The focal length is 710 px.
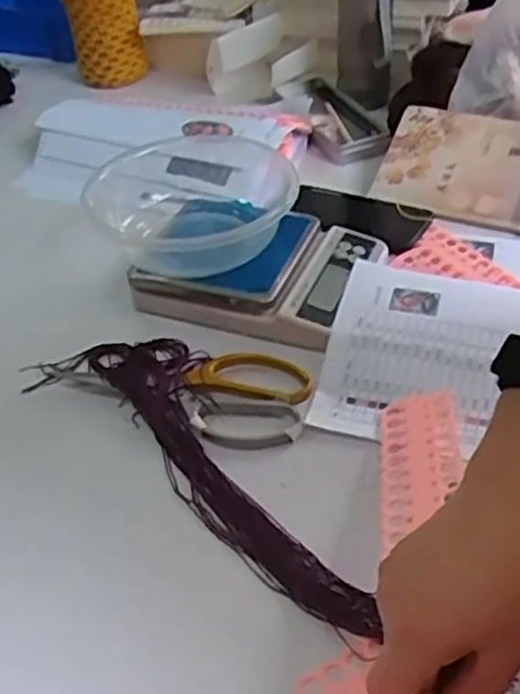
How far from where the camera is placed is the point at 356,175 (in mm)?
920

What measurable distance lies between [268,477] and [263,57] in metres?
0.752

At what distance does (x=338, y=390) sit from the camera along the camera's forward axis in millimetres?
597

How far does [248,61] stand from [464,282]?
559 mm

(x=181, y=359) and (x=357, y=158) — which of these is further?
(x=357, y=158)

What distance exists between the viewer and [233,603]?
465 mm

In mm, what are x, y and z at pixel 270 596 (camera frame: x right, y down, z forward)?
(7, 167, 462)

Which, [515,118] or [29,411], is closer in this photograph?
[29,411]

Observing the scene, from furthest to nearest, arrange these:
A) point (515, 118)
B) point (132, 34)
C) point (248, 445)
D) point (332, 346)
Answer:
1. point (132, 34)
2. point (515, 118)
3. point (332, 346)
4. point (248, 445)

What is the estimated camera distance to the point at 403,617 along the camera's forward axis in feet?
0.978

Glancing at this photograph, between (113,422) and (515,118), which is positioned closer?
(113,422)

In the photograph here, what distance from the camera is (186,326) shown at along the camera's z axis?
27.01 inches

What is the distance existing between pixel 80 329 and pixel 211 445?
0.775 ft

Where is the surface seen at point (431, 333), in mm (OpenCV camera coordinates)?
(147, -11, 612)

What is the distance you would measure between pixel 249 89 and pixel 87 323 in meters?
0.529

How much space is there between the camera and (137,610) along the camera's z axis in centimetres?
47.0

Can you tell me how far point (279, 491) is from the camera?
1.734 ft

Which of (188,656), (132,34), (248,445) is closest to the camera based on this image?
(188,656)

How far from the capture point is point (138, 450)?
22.54 inches

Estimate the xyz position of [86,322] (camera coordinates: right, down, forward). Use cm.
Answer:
(-17.6, -2.4, 72.7)

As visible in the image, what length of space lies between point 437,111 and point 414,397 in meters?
0.425

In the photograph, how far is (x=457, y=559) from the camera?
29.9 cm

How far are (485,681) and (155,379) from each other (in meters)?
0.380
